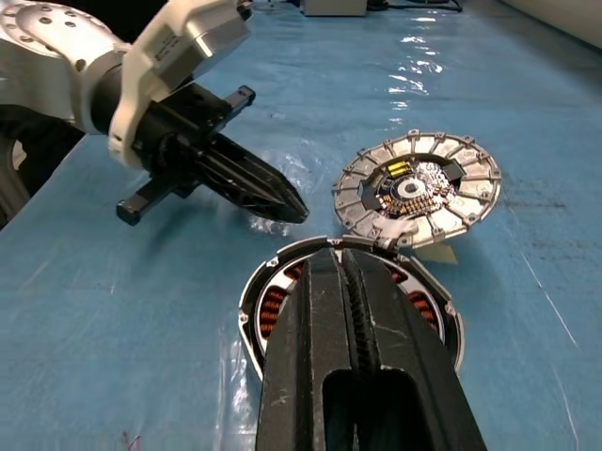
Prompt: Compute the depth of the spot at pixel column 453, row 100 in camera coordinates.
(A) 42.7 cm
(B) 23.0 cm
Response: (A)

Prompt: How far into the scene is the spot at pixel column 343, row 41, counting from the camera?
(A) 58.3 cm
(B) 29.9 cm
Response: (A)

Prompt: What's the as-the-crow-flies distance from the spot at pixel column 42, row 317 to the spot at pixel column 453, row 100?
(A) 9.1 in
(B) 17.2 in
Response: (B)

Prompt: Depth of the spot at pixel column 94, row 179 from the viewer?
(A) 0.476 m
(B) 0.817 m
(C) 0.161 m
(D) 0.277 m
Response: (D)

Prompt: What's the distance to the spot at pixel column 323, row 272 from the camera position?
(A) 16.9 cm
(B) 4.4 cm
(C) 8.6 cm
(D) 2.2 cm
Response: (C)

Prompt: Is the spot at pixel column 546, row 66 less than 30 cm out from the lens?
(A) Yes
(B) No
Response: (B)

